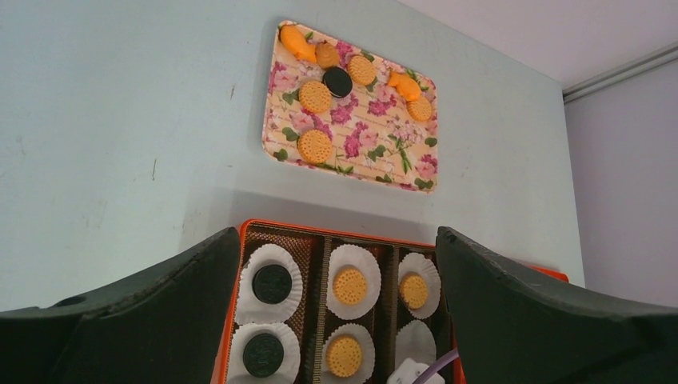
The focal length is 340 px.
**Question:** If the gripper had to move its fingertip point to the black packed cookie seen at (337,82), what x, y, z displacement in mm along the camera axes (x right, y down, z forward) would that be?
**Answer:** [-3, -182, 364]

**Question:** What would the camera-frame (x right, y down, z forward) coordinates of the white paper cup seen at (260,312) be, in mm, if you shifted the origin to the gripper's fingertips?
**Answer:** [-93, 122, 249]

